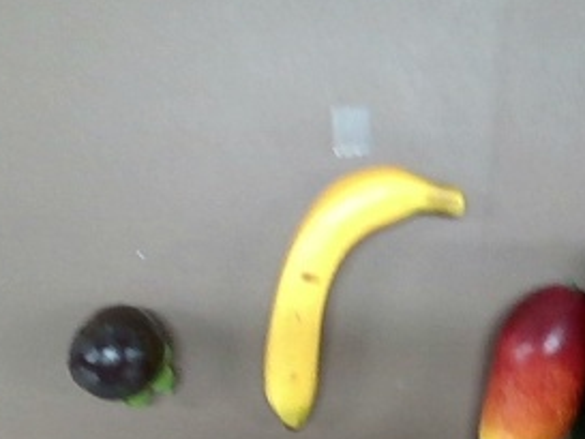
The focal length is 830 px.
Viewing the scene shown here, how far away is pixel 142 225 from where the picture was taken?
569 mm

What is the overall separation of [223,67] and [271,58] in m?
0.03

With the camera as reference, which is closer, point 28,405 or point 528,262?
point 528,262

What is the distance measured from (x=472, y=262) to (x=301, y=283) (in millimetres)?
119

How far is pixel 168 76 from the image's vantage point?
22.11 inches

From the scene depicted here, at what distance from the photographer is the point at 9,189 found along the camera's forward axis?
57.5 cm

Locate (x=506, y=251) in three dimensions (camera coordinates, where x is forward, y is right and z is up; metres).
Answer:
(0.548, 0.143, -0.022)

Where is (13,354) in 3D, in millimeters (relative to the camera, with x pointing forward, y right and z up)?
(581, -192, -95)

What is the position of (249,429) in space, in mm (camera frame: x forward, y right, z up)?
(569, -30, -147)

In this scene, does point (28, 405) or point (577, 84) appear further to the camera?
point (28, 405)

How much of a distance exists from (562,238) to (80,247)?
32.3 cm

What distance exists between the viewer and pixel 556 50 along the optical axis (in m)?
0.54

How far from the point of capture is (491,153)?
21.49 inches

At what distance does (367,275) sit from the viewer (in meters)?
0.56

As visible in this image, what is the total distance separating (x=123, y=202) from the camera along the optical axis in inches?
22.39

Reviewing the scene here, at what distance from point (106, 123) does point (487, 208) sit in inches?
10.10

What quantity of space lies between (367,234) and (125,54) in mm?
195

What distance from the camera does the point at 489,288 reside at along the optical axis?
1.805ft

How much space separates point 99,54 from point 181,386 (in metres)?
0.23

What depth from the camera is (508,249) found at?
548mm
